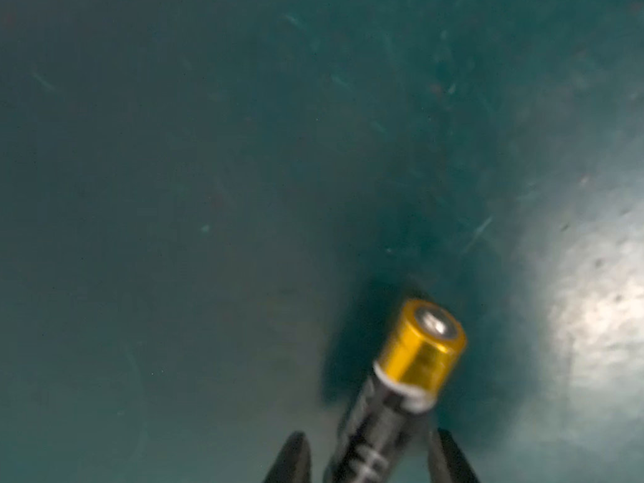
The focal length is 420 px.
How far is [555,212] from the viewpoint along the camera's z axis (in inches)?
2.89

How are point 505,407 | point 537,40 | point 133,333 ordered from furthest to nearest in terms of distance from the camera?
point 133,333
point 505,407
point 537,40

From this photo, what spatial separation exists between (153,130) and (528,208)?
0.078 metres

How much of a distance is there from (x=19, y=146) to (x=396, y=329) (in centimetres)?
9.3

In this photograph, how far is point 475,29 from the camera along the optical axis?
68 millimetres

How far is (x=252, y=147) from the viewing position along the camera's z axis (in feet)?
0.286

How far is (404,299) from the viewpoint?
88 millimetres

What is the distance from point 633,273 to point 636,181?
17mm

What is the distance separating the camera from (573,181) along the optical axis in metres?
0.071

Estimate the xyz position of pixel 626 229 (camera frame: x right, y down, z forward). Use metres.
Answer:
(0.056, -0.002, 0.071)

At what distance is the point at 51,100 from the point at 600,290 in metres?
0.120

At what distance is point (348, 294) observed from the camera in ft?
0.301

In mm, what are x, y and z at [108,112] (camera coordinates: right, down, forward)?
(-45, -26, 94)

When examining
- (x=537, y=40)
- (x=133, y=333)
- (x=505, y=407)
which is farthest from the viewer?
(x=133, y=333)

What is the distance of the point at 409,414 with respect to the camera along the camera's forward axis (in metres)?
0.083

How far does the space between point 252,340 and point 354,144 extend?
5.1cm

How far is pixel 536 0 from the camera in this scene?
64 mm

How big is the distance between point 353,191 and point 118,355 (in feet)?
0.252

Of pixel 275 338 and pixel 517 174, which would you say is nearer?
pixel 517 174

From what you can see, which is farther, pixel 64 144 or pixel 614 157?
pixel 64 144

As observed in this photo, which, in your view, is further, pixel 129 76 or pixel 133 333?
pixel 133 333

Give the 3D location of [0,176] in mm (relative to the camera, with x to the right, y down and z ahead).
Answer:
(-75, -15, 108)

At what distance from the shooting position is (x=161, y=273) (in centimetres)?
10.4
